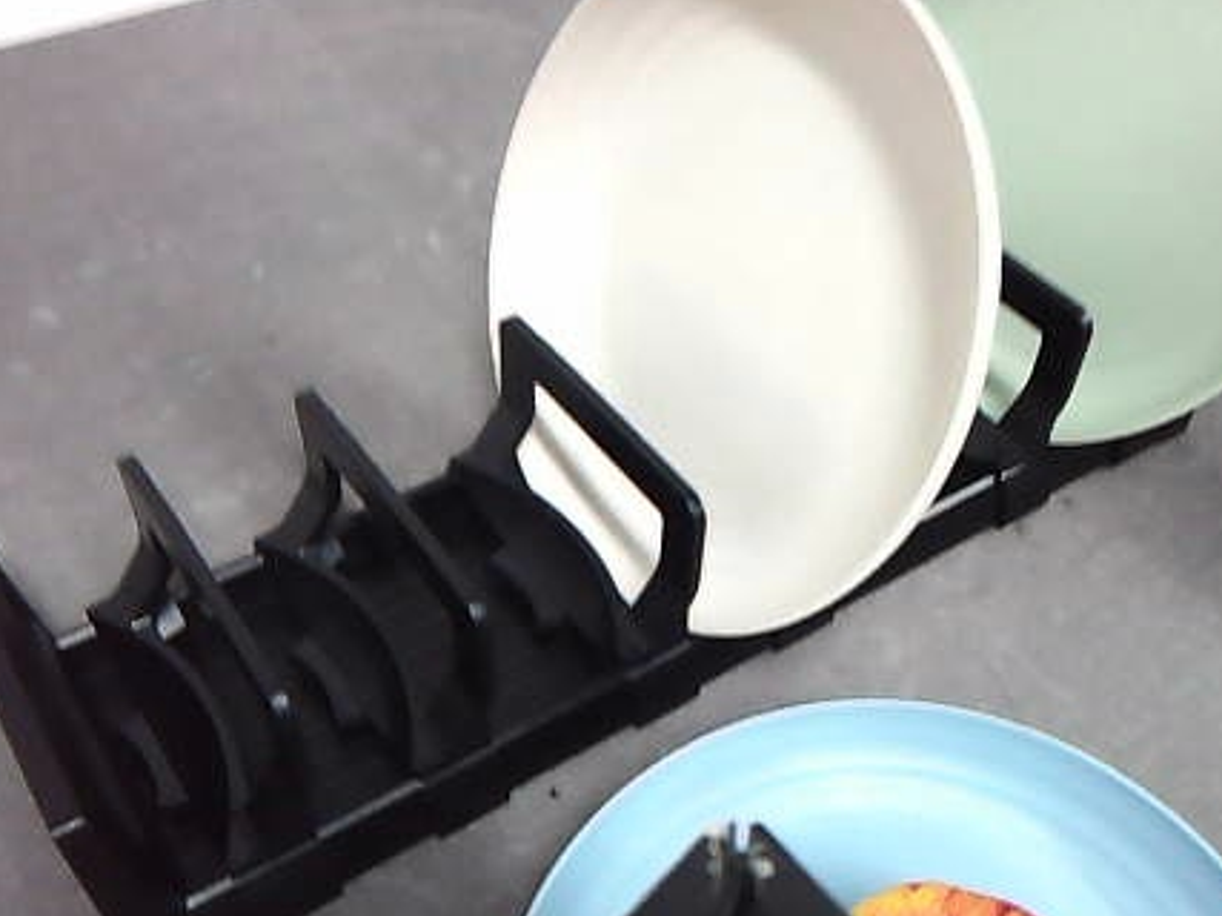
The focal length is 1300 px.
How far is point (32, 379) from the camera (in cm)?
48.9
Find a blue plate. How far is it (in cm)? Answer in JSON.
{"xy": [882, 791], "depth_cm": 37.7}
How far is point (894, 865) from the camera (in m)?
0.36
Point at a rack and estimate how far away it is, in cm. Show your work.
Location: (279, 717)
Endpoints: (22, 762), (625, 422)
Span in pixels = √((625 - 22)² + (762 - 422)²) = 692 px
Actual span ≈ 17.7 cm
Distance = focal length · actual span / span in pixels = 1300 · 17.7 / 692 = 33.3 cm
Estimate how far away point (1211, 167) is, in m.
0.43
